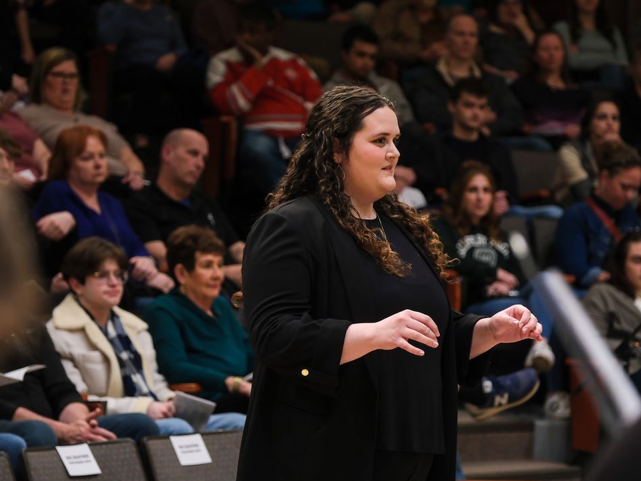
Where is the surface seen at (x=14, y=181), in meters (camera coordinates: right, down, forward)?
(-1.22, -0.23, 8.91)

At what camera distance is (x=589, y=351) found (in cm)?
219

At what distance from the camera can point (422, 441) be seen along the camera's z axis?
4.23 metres

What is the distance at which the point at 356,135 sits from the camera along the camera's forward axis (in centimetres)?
456

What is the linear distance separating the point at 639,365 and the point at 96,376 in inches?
105

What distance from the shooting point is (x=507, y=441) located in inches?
394

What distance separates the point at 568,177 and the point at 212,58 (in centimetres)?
230

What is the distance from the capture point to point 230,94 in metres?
11.8

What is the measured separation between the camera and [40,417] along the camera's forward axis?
7155 mm

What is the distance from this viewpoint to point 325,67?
13411mm

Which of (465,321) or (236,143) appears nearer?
(465,321)

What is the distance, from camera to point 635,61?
1456cm

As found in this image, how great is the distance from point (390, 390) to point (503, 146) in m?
8.67

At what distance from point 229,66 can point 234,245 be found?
1.83m

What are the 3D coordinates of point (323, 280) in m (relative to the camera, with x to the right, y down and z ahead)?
(0.01, 0.08, 4.27)

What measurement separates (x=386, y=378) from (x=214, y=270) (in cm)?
445

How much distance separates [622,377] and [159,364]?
6.26 m

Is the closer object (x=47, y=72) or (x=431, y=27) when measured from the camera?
(x=47, y=72)

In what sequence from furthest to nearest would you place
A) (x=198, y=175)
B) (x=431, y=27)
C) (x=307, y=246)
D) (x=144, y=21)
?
(x=431, y=27)
(x=144, y=21)
(x=198, y=175)
(x=307, y=246)

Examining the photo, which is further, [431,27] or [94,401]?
[431,27]

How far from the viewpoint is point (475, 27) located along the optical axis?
13619 mm

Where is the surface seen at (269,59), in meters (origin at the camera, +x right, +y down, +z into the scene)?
(-0.28, -1.00, 12.32)

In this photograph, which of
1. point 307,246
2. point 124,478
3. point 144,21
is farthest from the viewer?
point 144,21
